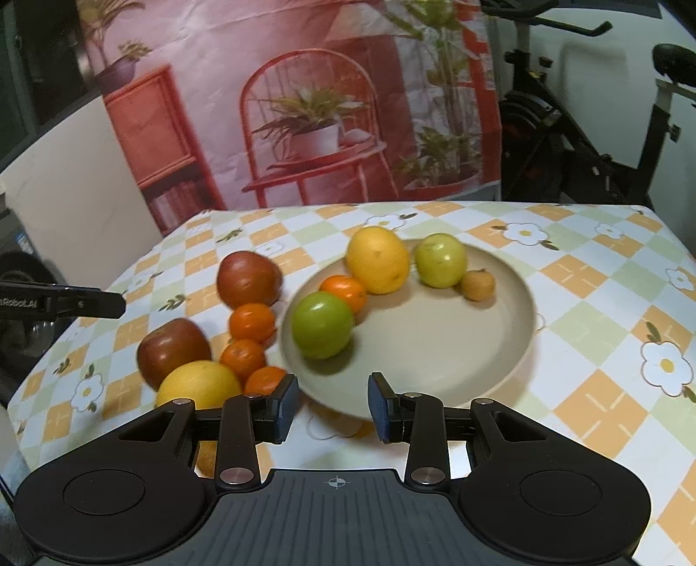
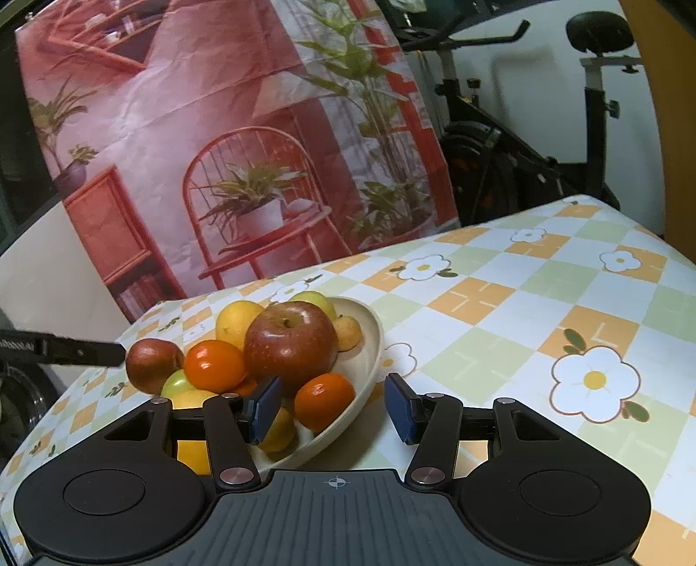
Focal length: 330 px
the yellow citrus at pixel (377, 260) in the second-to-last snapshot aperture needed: 6 cm.
